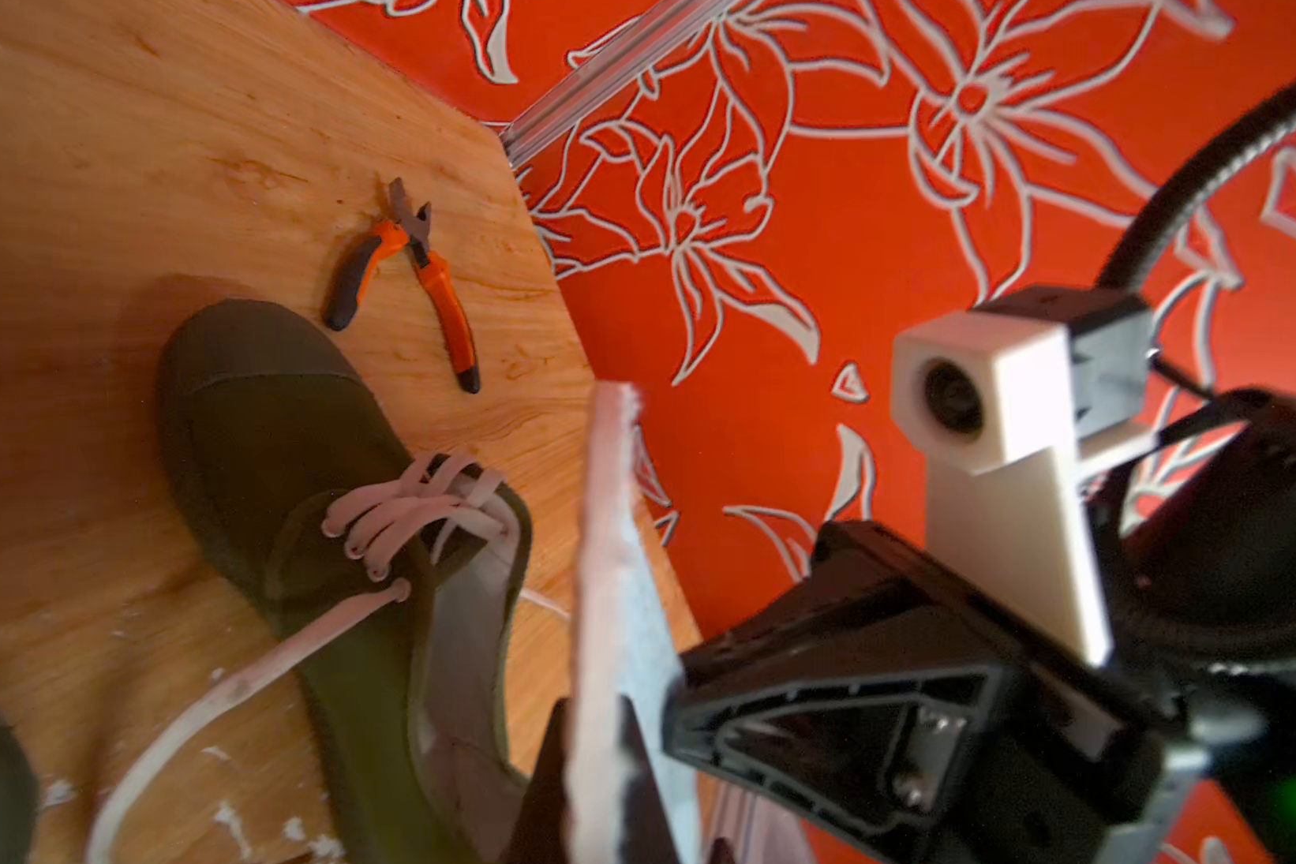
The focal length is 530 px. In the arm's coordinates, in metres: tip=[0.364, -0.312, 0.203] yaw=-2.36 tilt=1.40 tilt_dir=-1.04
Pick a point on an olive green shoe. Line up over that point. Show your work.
Olive green shoe: at (370, 545)
Where the gripper would land: (111, 845)
Offset right in the image: about 0.008 m
Offset up in the image: about 0.081 m
Image right, in the arm's axes = (cos(yaw), sin(yaw)) = (cos(-2.36), sin(-2.36)) = (-0.710, -0.704)
Image up, in the arm's axes = (-sin(yaw), cos(yaw)) = (0.704, -0.710)
Move = offset right * image right + offset up * image up = 0.008 * (-0.710, -0.704) + 0.081 * (0.704, -0.710) = (0.051, -0.063) m
Goal = tip + move = (0.364, -0.312) + (0.051, -0.063) = (0.415, -0.375) m
Length of the move = sqrt(0.051^2 + (-0.063)^2) = 0.081 m
Lined up to begin with (within 0.02 m)? 0.081 >= 0.02, so no
